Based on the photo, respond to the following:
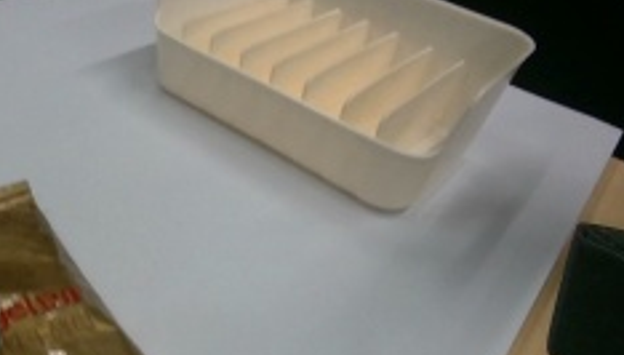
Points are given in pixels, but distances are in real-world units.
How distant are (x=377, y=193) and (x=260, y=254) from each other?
88 millimetres

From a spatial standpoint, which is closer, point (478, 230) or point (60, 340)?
point (60, 340)

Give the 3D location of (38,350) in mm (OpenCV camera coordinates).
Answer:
(-105, 67, 206)

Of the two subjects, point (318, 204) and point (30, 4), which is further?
point (30, 4)

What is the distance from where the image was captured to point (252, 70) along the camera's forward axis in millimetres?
386

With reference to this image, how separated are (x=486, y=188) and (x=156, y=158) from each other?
22.9 centimetres

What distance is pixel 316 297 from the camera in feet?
0.999

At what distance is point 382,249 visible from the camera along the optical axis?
349 mm

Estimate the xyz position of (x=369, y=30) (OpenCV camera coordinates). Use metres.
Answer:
(0.041, -0.110, 0.459)

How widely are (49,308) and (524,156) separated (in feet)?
1.227

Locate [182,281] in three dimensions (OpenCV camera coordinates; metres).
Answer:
(-0.067, 0.054, 0.290)

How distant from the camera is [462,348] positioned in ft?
0.990

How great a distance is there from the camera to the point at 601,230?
8.8cm

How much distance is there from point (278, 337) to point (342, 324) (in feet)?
0.117

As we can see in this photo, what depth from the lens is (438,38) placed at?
1.442 ft

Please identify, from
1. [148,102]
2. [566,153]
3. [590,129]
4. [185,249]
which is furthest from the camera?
[590,129]

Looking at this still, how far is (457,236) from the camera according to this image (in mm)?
376

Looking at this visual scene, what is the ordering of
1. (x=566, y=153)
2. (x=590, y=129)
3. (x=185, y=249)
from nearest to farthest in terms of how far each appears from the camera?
(x=185, y=249) < (x=566, y=153) < (x=590, y=129)

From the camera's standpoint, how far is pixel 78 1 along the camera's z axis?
53.4 centimetres

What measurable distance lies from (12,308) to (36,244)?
4.7 centimetres

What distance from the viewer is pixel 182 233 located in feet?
1.046

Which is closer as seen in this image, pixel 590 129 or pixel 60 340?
pixel 60 340

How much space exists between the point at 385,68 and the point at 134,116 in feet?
0.610
